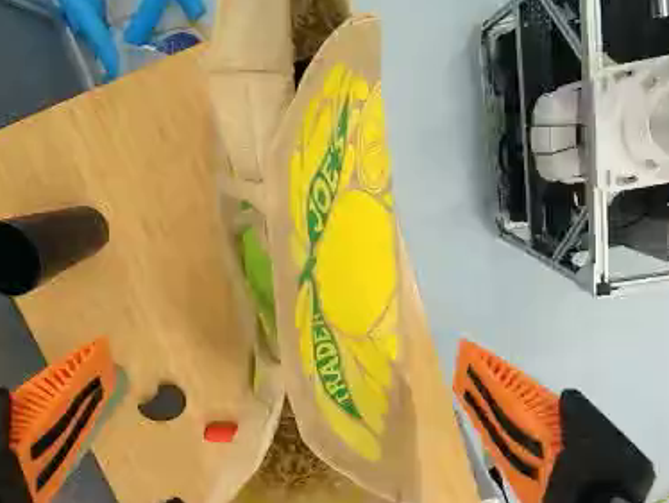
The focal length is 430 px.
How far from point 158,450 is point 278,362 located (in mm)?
487

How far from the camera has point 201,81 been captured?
547 millimetres

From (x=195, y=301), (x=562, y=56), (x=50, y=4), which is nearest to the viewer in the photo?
(x=195, y=301)

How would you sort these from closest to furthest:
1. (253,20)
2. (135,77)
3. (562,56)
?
(253,20), (135,77), (562,56)

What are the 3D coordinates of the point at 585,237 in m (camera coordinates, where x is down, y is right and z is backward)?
(-0.024, 0.445, -0.824)

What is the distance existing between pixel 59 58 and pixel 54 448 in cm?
122.9

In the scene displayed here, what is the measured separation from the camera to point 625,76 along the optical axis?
69.9cm

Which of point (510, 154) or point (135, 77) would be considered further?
point (510, 154)

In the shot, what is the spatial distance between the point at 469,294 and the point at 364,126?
1.033m

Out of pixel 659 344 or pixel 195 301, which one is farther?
pixel 659 344

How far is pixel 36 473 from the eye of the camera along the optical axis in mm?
113

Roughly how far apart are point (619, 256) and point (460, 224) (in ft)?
1.513

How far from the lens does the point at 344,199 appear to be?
1.506ft

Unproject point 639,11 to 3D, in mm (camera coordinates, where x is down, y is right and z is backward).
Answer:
(-372, 470, -721)

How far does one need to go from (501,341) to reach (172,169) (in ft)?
3.938

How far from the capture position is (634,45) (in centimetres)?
73.1

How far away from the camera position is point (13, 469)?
0.104m

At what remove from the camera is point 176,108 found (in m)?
0.555

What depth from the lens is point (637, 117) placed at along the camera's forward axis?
2.294 ft

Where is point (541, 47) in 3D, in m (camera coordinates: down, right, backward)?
(-0.406, 0.407, -0.913)

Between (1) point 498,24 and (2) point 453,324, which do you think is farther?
(2) point 453,324

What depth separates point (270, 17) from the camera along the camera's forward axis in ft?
0.983

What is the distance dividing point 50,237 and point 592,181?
801 mm
